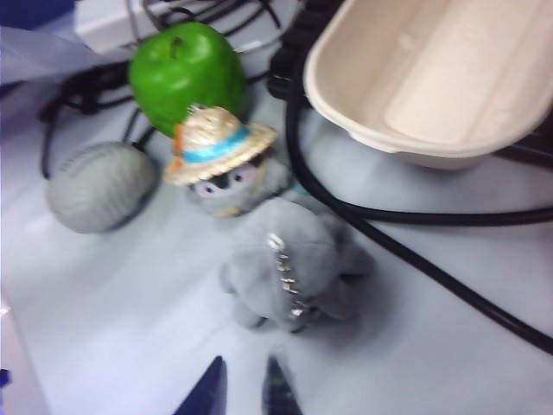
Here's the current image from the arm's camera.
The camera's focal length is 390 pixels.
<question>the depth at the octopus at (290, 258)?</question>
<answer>0.188 metres</answer>
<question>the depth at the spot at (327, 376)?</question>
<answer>0.213 metres</answer>
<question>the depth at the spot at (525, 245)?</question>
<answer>0.218 metres</answer>
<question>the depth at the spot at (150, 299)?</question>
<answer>0.261 metres</answer>
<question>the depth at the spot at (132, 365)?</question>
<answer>0.244 metres</answer>
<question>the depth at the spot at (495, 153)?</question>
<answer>0.245 metres</answer>
